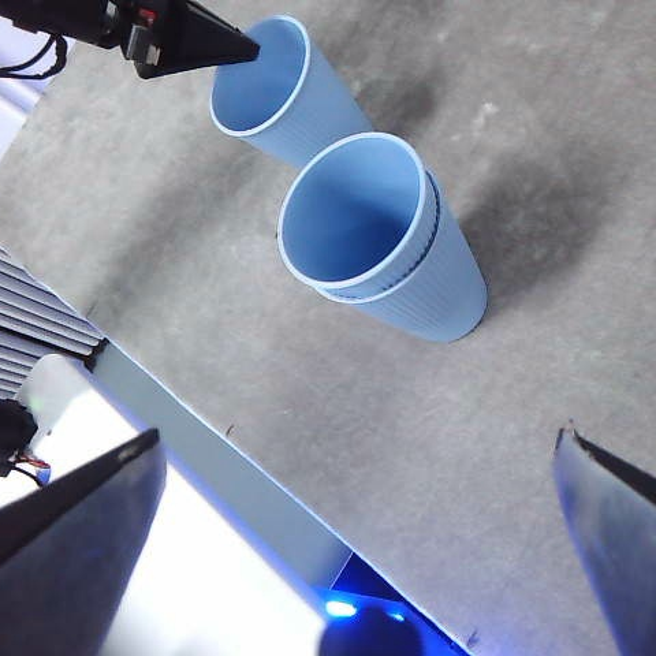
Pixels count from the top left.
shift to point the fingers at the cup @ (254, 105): left by 7.3 cm / up by 6.0 cm
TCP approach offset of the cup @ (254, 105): 34.6 cm
